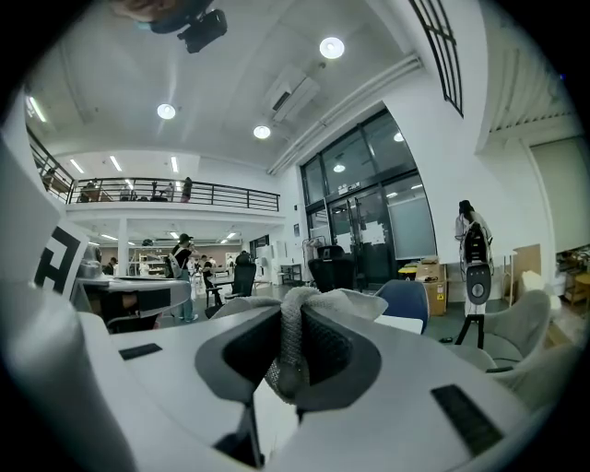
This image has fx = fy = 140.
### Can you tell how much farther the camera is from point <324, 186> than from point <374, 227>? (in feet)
Approx. 3.8 feet.

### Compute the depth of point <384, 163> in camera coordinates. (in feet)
Approx. 8.7 feet.

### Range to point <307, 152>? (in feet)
Approx. 13.6 feet.

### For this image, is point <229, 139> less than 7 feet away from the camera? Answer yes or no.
No.

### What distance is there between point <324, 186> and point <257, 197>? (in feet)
Approx. 8.0 feet.

